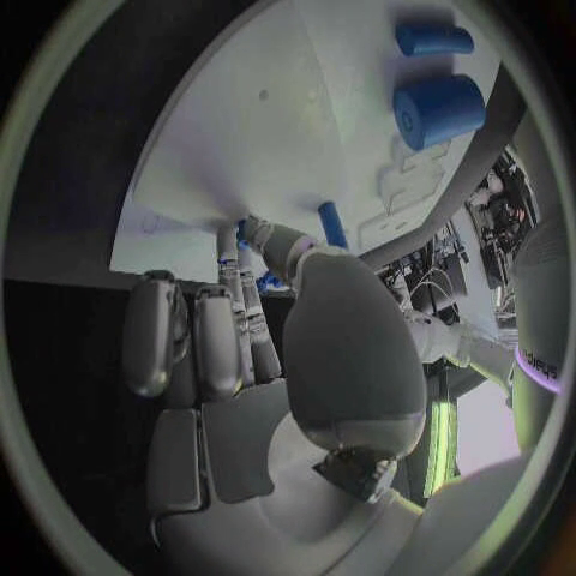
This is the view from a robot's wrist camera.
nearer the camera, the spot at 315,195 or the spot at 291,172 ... spot at 291,172
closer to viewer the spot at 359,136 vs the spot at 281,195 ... spot at 359,136
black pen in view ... No.
